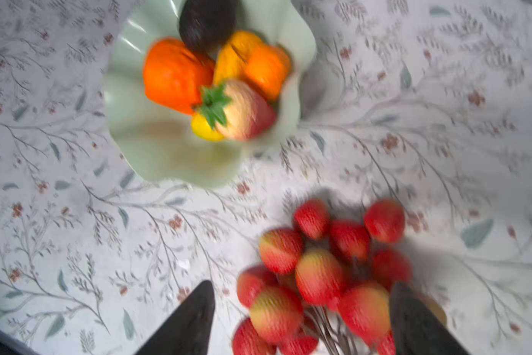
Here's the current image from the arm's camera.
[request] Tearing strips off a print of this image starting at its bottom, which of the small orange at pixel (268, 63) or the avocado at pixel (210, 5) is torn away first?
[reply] the small orange
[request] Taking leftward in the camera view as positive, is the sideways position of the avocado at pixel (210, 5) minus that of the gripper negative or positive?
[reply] positive
